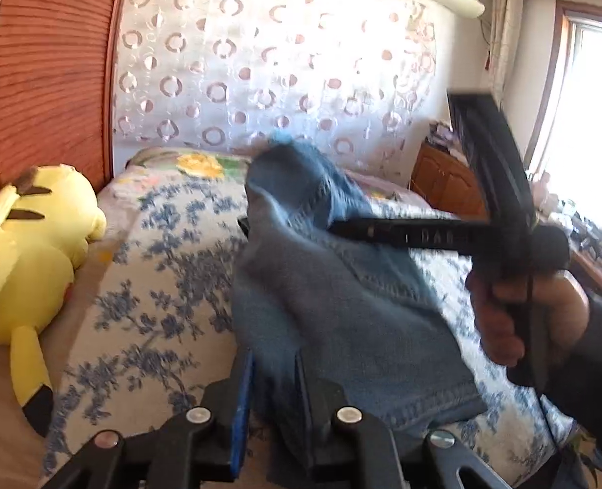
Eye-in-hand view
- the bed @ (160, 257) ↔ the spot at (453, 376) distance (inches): 10.6
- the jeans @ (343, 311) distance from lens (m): 0.164
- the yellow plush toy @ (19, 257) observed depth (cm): 32.9
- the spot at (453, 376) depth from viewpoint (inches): 5.9
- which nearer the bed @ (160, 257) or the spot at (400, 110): bed @ (160, 257)
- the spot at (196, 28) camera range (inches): 60.6
